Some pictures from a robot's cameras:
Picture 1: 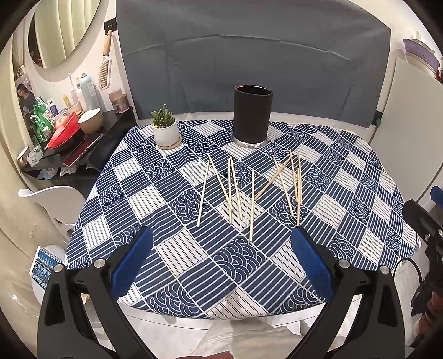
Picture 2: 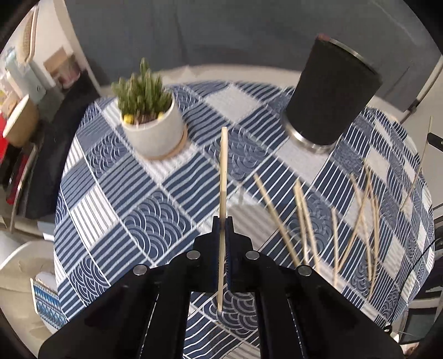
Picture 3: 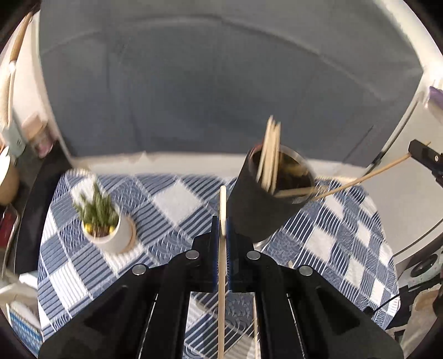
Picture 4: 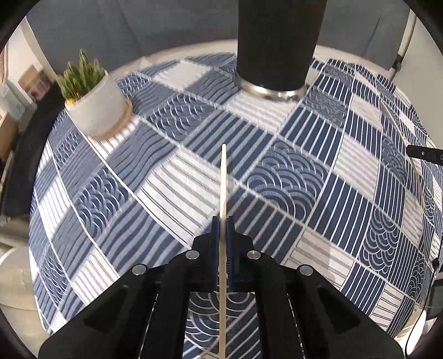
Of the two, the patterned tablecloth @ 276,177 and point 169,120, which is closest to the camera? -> The patterned tablecloth @ 276,177.
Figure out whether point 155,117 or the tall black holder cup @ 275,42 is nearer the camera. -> The tall black holder cup @ 275,42.
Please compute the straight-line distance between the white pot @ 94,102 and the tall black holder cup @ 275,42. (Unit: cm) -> 21.3 cm.
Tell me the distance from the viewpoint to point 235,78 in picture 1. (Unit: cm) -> 54.5 cm.
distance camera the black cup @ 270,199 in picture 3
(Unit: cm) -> 19.1 cm.
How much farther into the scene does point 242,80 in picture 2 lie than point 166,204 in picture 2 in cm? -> 15.3 cm.
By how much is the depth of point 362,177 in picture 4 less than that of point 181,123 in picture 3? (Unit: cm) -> 18.5 cm.
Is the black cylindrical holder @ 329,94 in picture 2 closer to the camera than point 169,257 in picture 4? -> No.
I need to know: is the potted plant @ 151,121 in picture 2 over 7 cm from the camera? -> Yes.
